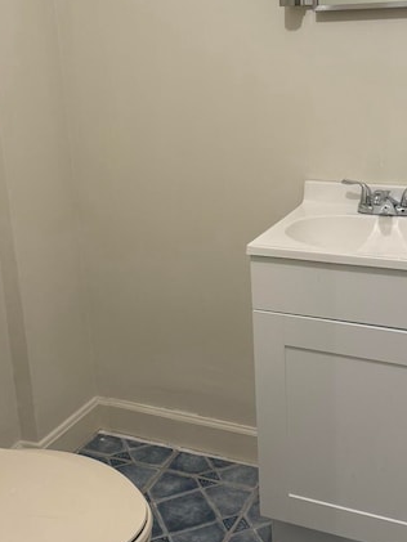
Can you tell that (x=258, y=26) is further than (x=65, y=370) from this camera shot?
No

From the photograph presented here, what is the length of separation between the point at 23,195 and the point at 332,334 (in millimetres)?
1075

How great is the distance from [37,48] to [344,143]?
0.99 metres

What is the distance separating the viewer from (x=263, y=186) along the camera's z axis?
2289mm

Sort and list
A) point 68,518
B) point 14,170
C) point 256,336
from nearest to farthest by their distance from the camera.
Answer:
point 68,518, point 256,336, point 14,170

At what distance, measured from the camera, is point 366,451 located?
1.91m

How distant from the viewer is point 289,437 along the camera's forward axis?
2.01m

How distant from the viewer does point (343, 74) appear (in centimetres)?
208

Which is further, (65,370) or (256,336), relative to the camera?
(65,370)

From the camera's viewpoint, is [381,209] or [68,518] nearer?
[68,518]

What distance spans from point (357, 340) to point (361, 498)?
415mm

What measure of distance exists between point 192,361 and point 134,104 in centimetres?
86

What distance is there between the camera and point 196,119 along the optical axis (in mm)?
2319

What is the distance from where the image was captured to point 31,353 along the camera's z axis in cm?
247

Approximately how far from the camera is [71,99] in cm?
249

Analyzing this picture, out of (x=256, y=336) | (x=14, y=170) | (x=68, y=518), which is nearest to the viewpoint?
(x=68, y=518)

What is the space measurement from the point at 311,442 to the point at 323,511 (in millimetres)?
186

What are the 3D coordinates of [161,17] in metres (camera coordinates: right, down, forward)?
(-0.13, -0.76, 2.27)

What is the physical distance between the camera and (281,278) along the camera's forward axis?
188 cm

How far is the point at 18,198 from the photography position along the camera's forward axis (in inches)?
92.7

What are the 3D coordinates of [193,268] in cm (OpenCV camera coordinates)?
(-3, -1, 248)

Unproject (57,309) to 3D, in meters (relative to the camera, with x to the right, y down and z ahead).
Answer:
(-0.48, 0.12, 2.57)

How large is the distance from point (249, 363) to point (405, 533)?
2.45 feet
